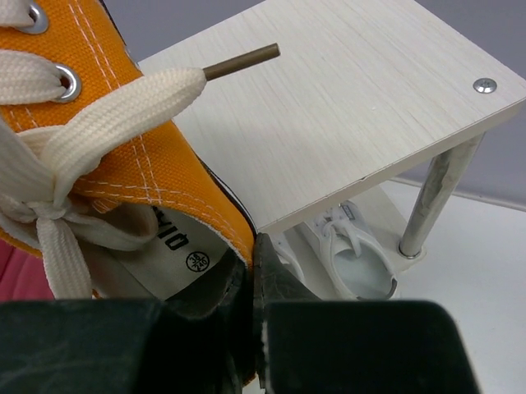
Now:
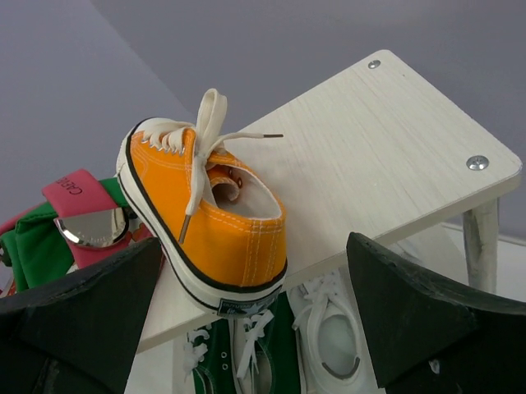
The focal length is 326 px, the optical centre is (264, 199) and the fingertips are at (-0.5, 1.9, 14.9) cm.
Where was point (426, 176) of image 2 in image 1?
[432, 99]
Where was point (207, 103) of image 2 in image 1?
out of view
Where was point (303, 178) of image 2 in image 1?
[278, 100]
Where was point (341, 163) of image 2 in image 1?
[326, 85]
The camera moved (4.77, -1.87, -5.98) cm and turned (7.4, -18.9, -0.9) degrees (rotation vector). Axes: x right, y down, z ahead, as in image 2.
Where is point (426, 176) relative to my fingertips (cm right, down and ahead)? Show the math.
Same point in image 1: (432, 99)
Lens distortion: small
With the camera's turn undone = (432, 99) rotated by (-7.4, 18.9, 0.9) degrees = (595, 127)
Disparity in x = 595 - 426 = 169 px
Pixels from centre = 595 - 264 = 331 px
Depth = (focal length · move right - pixels from centre · move ahead) / disparity = (326 · 4.77 - 331 · (-5.98)) / 169 = (1555.02 - (-1979.38)) / 169 = 3534.4 / 169 = 20.9 cm
Right of the camera = (x - centre x) · depth / focal length = (426 - 264) · 20.9 / 326 = 10.4 cm
Down from the camera = (y - centre y) · depth / focal length = (176 - 199) · 20.9 / 326 = -1.5 cm
From the fingertips = (right, down, depth) - fingertips = (10.4, -1.5, 20.9) - (-0.5, 1.9, 14.9) = (10.9, -3.4, 6.0) cm
If I closed now, would that point be between the fingertips? no
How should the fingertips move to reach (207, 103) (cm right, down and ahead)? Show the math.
Same point in image 1: out of view, so can't triangulate
Depth ≈ 23.1 cm
Right of the camera = (x - centre x) · depth / focal length = (207 - 264) · 23.1 / 326 = -4.0 cm
Down from the camera = (y - centre y) · depth / focal length = (103 - 199) · 23.1 / 326 = -6.8 cm
From the fingertips = (right, down, depth) - fingertips = (-4.0, -6.8, 23.1) - (-0.5, 1.9, 14.9) = (-3.5, -8.7, 8.2) cm
If I closed now, would that point be between the fingertips? no
